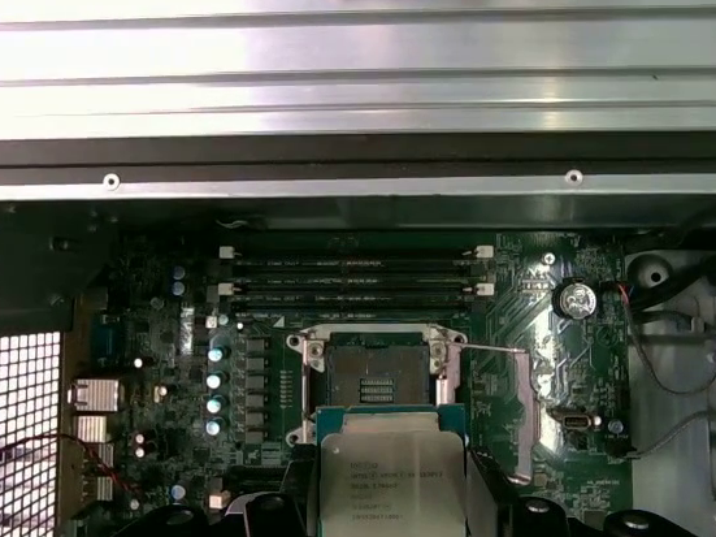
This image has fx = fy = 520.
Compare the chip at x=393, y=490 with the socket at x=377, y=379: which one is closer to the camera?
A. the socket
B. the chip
B
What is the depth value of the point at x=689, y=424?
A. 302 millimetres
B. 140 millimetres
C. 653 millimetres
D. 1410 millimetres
A
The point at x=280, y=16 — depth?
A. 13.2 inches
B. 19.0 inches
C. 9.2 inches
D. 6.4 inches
A
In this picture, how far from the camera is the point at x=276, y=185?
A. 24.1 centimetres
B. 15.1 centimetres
B
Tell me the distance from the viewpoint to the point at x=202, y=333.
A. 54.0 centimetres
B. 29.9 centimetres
B
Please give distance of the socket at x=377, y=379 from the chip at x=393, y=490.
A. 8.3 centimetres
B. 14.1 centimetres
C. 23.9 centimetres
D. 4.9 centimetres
B
